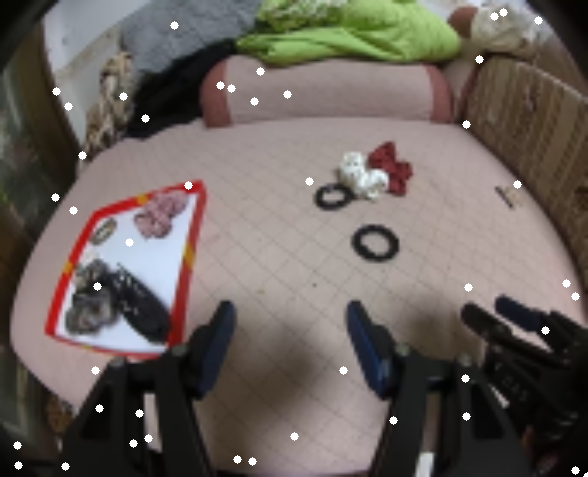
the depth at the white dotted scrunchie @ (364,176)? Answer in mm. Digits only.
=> 292
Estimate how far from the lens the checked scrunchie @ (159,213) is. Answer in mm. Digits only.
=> 277
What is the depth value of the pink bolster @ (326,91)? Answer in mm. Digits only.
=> 516
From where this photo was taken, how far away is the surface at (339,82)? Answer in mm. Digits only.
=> 496
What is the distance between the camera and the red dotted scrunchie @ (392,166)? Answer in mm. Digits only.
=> 298
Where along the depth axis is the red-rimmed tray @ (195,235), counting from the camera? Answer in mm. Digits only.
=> 274
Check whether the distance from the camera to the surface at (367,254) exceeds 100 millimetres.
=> yes
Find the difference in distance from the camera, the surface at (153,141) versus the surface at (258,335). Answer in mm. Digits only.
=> 335
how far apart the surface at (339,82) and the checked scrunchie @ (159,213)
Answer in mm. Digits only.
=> 557
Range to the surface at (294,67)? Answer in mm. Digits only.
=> 479
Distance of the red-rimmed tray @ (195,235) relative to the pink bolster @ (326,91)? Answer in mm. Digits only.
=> 526
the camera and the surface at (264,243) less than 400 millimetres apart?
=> yes
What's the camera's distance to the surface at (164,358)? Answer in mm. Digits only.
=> 66
